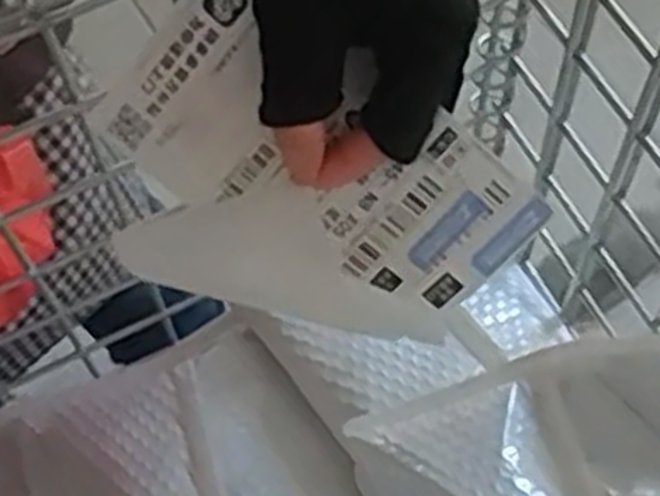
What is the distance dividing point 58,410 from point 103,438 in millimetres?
41

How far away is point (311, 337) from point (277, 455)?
0.068 metres

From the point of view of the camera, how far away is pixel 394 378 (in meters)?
0.565

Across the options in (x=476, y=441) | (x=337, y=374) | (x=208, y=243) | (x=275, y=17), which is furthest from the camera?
(x=337, y=374)

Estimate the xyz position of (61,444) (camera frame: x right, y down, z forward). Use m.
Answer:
(-0.153, 0.112, 0.598)

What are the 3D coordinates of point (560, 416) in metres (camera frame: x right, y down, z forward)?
(0.119, 0.087, 0.529)

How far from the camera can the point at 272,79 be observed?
356 millimetres

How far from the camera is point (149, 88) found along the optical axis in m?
0.382

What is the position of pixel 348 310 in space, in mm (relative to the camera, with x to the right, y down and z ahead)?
(7, 23, 386)

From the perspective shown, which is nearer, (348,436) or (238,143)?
(238,143)

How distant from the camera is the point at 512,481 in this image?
1.625ft

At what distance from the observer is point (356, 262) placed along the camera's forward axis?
0.393 meters

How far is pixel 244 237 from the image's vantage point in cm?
39.0

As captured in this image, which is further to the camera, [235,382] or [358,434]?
[235,382]

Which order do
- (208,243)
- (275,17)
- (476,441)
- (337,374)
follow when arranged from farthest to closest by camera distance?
(337,374) → (476,441) → (208,243) → (275,17)

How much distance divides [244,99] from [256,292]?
71mm

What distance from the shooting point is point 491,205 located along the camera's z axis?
0.375 metres

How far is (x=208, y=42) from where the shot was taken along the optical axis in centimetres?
37.4

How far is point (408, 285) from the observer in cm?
39.5

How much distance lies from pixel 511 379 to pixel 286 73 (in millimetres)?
256

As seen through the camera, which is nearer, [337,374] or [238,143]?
[238,143]

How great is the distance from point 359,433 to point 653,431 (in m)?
0.149

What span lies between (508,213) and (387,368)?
211mm
